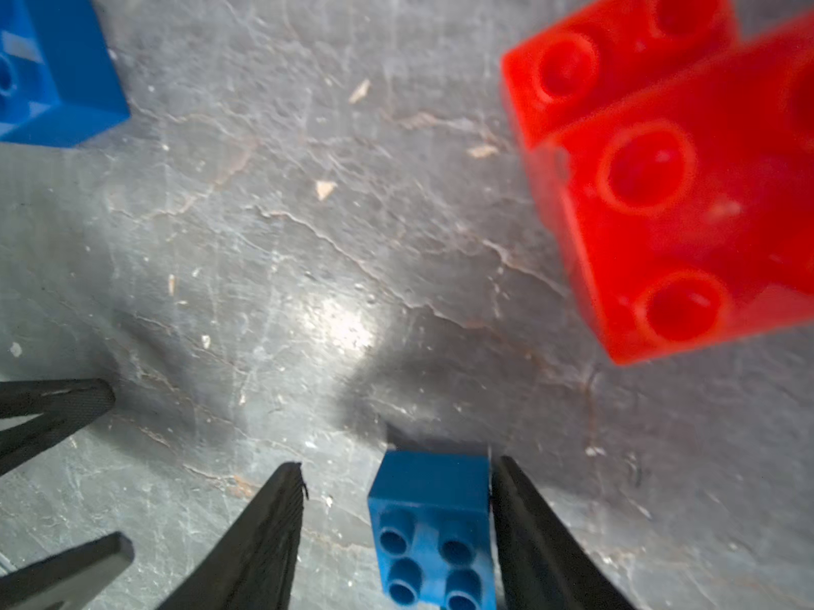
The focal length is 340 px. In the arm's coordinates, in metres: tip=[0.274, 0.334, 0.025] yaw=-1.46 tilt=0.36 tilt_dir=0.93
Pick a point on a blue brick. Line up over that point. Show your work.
Blue brick: at (430, 490)
Where the gripper would land: (395, 491)
Error right in the image ≈ 0.009 m
Error up in the image ≈ 0.002 m
Image right, in the arm's axes = (cos(yaw), sin(yaw)) = (cos(-1.46), sin(-1.46)) = (0.111, -0.994)
Image up, in the arm's axes = (-sin(yaw), cos(yaw)) = (0.994, 0.111)
Move = error right × image right + error up × image up = 0.009 × (0.111, -0.994) + 0.002 × (0.994, 0.111) = (0.003, -0.009) m
Target = tip + move = (0.274, 0.334) + (0.003, -0.009) = (0.277, 0.325) m
Length of the move = √(0.003² + (-0.009)²) = 0.009 m
Lined up before moving (within 0.02 m)? 0.009 < 0.02, so yes
